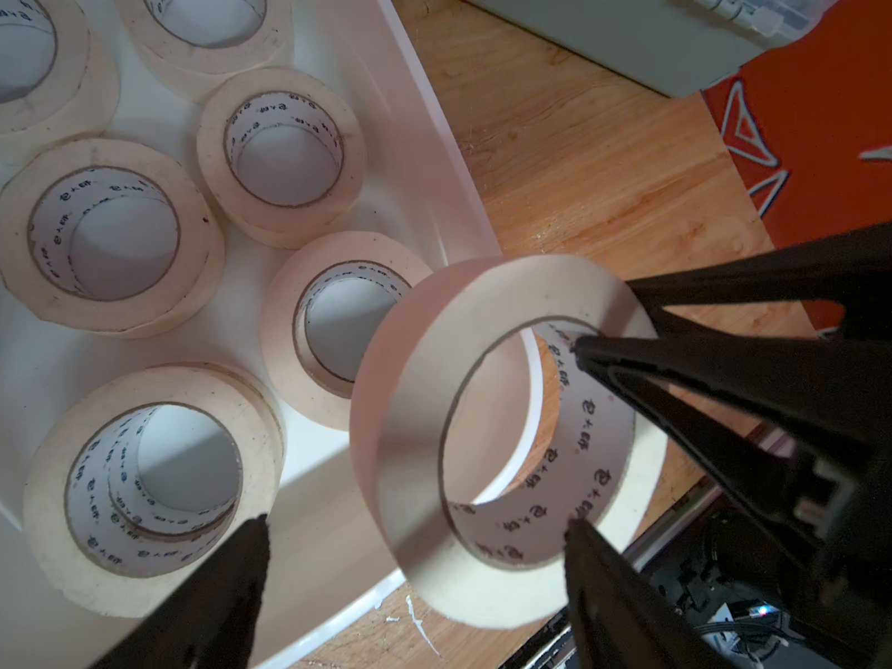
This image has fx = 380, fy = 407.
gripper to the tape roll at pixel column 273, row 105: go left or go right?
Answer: Left.
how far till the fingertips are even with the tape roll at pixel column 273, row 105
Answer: 24.6 centimetres.
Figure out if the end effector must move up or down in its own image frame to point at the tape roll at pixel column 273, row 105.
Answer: Up.
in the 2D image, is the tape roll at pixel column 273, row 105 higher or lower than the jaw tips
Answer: Higher.
